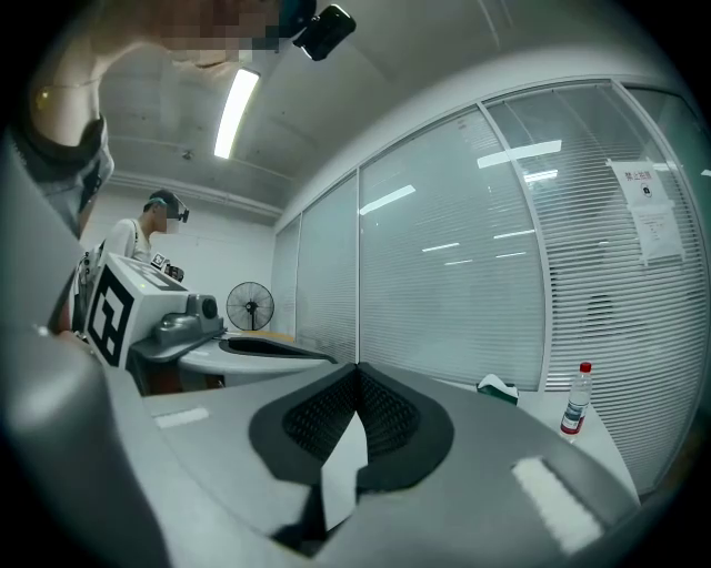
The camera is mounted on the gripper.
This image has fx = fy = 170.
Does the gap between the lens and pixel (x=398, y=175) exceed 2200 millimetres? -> no
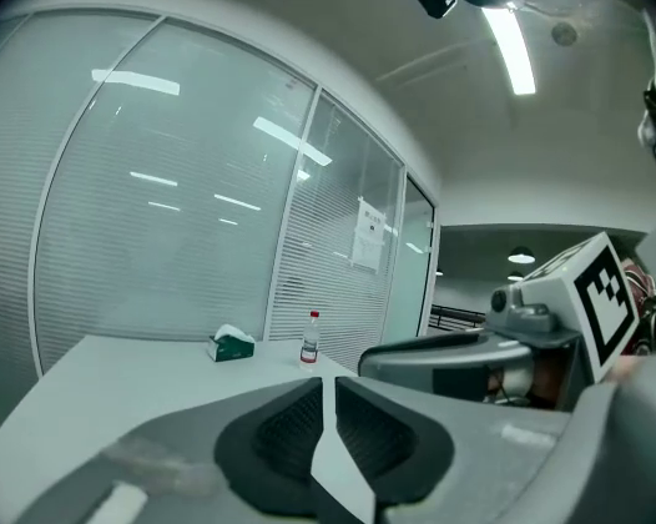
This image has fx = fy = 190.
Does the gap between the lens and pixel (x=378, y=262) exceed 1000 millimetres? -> yes
